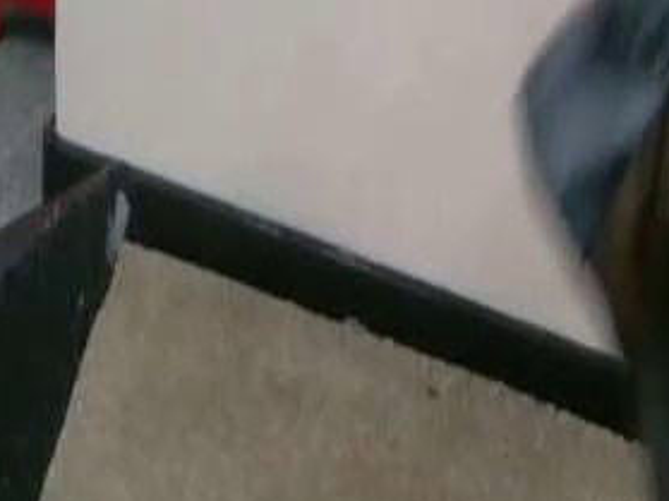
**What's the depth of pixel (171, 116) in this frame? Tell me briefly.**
61.1 centimeters.

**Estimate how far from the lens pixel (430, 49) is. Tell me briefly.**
Looks like 53.5 centimeters.

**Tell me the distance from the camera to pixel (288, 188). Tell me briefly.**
Somewhere near 61.5 centimeters.

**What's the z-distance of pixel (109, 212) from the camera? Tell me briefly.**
Looks like 11.9 centimeters.

